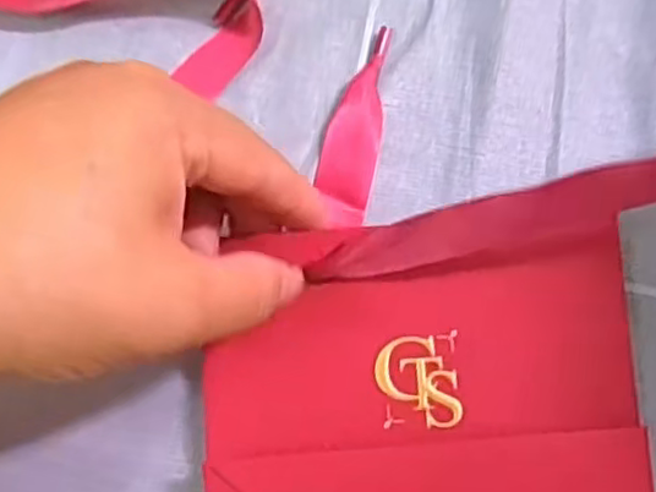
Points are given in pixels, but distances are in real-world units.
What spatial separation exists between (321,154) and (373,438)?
102 millimetres

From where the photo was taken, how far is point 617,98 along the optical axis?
0.938ft

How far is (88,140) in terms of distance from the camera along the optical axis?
181 millimetres

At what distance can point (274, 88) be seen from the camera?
11.64 inches

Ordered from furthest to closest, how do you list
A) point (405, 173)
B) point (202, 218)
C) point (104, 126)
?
point (405, 173) → point (202, 218) → point (104, 126)

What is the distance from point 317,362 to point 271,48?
122 mm

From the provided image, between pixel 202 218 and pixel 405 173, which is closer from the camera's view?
pixel 202 218

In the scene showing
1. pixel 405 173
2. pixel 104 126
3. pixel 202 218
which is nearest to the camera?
pixel 104 126

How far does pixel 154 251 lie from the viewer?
0.611 feet

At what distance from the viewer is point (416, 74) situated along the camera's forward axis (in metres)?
0.295

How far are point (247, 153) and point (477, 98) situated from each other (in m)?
0.107

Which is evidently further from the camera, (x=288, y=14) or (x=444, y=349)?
(x=288, y=14)

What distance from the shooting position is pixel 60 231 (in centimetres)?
17.3

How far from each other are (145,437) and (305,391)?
2.26 inches

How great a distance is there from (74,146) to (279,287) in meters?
0.073

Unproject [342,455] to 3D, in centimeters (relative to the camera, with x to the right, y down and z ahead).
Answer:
(0.5, 6.7, 24.8)

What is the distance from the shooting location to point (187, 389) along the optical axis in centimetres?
26.5

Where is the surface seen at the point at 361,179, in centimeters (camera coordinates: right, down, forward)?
(1.3, -2.3, 28.1)

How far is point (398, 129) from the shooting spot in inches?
11.36

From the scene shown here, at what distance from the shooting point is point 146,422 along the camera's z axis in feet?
0.873

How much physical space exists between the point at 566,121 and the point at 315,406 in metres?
0.137

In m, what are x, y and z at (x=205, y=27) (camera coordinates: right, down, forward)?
(-0.045, -0.081, 0.304)

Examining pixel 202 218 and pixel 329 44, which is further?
pixel 329 44
